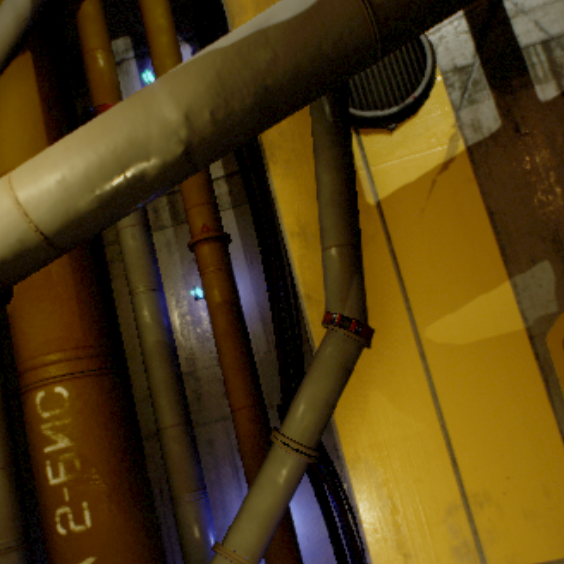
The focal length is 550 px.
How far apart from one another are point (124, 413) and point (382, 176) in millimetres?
2426

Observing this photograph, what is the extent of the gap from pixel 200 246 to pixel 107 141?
1280 millimetres

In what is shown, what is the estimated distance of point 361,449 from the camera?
345 centimetres

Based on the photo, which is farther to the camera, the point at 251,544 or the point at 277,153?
the point at 277,153

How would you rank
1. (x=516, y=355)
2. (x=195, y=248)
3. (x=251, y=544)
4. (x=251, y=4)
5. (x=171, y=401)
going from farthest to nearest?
(x=251, y=4), (x=195, y=248), (x=171, y=401), (x=516, y=355), (x=251, y=544)

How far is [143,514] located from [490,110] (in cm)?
359

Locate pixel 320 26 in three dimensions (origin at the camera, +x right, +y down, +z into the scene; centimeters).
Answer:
(19, -122, 279)

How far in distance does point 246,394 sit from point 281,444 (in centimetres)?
63

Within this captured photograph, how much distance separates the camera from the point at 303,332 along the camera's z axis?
4.14m

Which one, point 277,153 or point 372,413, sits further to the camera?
point 277,153

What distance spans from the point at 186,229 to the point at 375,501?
99.1 inches

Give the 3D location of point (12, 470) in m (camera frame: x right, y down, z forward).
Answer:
(-1.82, 1.29, 3.63)

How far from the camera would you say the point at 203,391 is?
417 centimetres

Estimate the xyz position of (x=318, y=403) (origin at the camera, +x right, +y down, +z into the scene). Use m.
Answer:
(0.22, 0.72, 3.17)

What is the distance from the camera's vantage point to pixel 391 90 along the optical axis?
390 cm

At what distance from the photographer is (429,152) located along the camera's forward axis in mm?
3817

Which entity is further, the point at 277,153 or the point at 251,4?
the point at 251,4

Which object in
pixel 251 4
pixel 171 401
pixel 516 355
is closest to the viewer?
pixel 516 355

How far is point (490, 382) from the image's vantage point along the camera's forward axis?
3409 millimetres

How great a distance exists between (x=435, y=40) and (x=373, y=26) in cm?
138

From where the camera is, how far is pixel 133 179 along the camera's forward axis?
289cm

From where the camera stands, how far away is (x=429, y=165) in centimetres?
379

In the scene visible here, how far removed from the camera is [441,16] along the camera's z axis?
2.96 m
